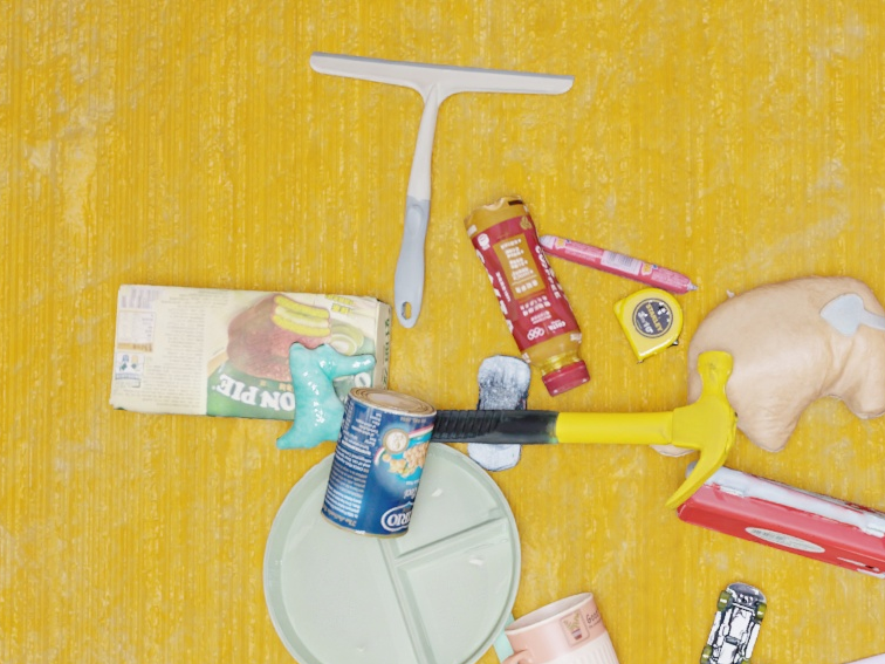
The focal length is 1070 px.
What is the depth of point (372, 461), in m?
0.858
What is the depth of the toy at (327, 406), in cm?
91.0
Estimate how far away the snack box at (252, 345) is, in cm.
96.4
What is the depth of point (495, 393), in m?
0.944
